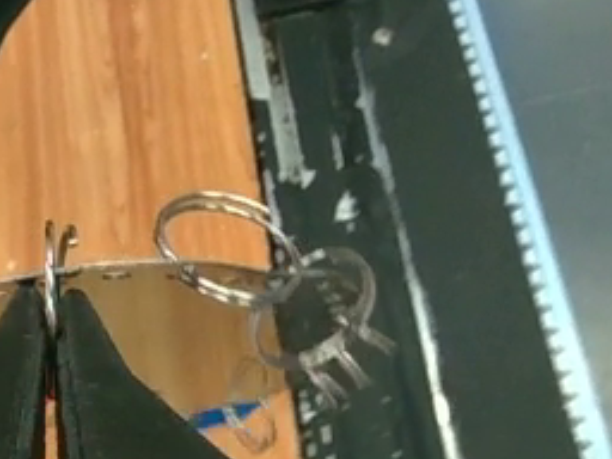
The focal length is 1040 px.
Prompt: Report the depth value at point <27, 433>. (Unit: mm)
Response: 91mm.

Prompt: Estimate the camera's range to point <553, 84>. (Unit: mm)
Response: 581mm.

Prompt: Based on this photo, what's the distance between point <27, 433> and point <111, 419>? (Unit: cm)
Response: 0.8cm.

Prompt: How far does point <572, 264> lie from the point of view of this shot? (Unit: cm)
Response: 53.8cm.

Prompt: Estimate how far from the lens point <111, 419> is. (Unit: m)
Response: 0.095m.

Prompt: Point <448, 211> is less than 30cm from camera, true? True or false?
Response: False.

